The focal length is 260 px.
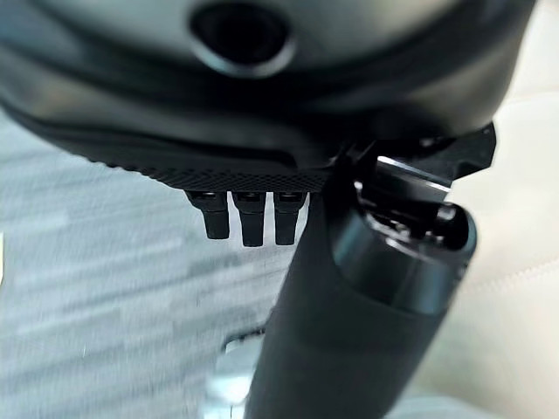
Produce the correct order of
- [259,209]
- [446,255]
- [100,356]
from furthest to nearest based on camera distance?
[100,356] > [259,209] > [446,255]

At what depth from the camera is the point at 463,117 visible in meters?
0.062

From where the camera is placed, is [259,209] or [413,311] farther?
[259,209]

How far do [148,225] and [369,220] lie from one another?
0.703 metres

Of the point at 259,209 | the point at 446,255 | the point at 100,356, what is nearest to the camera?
the point at 446,255

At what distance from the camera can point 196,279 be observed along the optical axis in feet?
2.113

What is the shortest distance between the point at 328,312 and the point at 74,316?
736 mm

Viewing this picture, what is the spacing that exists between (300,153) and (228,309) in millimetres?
640

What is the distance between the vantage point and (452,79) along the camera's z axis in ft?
0.174

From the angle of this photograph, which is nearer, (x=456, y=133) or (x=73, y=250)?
(x=456, y=133)

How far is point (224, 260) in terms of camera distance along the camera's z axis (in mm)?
666

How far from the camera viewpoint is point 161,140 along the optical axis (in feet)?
0.199

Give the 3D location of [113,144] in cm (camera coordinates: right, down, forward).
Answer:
(-4.1, -1.7, 6.2)

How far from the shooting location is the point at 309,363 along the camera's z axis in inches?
3.06

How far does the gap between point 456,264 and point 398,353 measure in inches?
1.11

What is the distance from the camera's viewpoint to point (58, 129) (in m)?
0.057

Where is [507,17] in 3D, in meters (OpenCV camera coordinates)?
(0.055, -0.052, 0.067)

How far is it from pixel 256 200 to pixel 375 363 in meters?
0.082

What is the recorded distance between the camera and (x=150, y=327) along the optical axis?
0.603 m

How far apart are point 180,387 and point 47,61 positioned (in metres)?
0.701

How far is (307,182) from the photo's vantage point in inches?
3.18

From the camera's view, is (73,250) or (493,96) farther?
(73,250)

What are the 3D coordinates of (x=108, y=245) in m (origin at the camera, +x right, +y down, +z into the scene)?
(-0.437, 0.062, 0.631)
